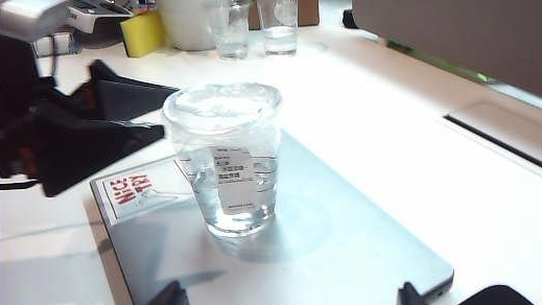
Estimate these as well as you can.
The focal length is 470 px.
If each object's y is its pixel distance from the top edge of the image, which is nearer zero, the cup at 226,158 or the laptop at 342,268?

the cup

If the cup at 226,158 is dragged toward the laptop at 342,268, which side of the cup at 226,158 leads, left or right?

right

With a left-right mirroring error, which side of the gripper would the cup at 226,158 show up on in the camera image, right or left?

right

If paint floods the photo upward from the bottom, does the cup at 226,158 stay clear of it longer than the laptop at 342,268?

yes

